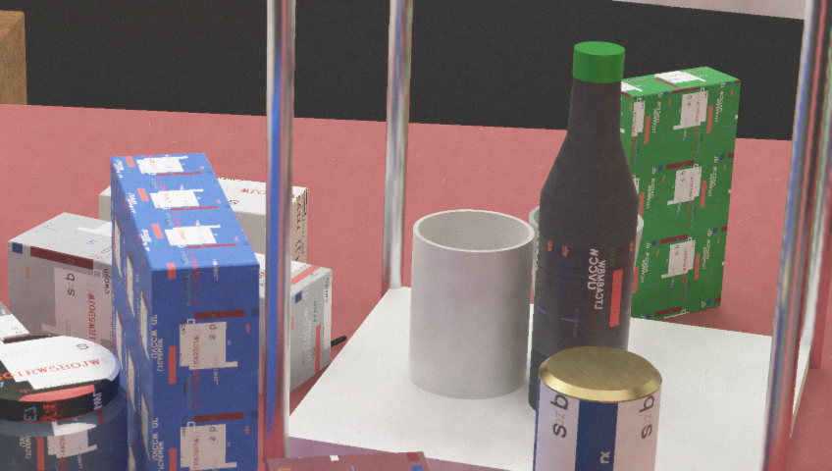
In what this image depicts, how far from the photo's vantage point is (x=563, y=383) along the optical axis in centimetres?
112.6

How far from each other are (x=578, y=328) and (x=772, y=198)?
0.525 meters

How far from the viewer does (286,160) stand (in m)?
1.227

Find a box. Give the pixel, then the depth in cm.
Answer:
(680, 185), 149.6 cm

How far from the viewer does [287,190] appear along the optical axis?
1235 millimetres

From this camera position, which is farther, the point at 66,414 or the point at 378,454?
the point at 378,454

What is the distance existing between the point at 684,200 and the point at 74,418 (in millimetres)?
565

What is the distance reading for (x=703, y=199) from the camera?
1512mm

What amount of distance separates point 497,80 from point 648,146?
8.575 feet

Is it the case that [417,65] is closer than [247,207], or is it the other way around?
[247,207]

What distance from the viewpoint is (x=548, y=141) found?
1.904m

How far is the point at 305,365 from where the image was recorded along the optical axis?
55.22 inches

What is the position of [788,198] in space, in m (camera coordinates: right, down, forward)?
(0.201, -0.020, 1.156)

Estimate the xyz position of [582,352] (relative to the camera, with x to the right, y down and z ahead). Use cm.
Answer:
(9.0, 6.4, 116.3)

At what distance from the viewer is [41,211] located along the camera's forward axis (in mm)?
1692

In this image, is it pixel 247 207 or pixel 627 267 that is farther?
pixel 247 207

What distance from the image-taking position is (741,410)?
1350 millimetres

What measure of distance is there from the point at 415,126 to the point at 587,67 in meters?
0.678
